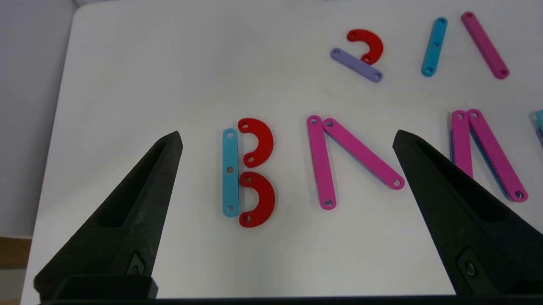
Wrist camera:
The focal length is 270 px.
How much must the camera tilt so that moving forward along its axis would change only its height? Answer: 21 degrees
